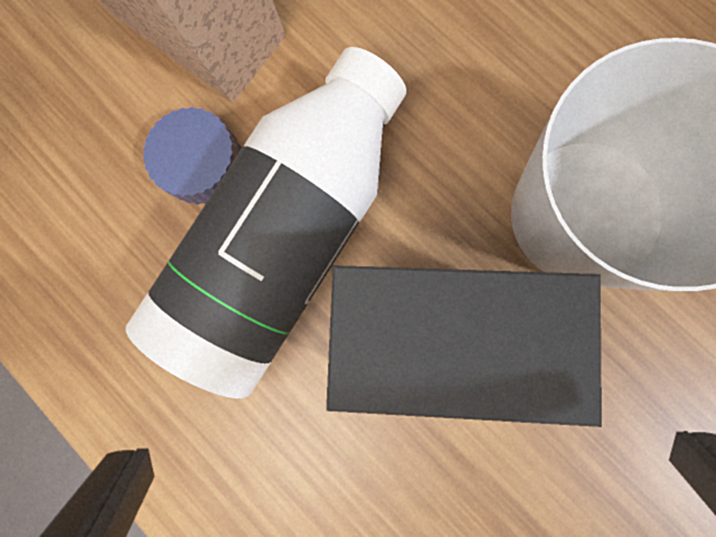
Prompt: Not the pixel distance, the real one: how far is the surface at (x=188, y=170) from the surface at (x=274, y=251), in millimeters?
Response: 72 mm

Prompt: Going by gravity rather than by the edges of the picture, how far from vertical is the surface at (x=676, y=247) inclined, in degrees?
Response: 6 deg

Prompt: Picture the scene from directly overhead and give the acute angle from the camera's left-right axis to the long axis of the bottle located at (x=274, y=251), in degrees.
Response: 58 deg

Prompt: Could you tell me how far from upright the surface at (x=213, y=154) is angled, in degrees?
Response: 90 deg

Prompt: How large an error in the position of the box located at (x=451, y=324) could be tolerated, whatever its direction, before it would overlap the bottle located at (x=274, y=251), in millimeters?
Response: 12 mm

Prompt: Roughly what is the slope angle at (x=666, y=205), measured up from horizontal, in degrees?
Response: 82 deg

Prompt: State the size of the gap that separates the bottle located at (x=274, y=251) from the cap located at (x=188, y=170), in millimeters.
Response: 10 mm

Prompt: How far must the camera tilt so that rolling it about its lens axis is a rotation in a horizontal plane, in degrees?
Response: 8 deg

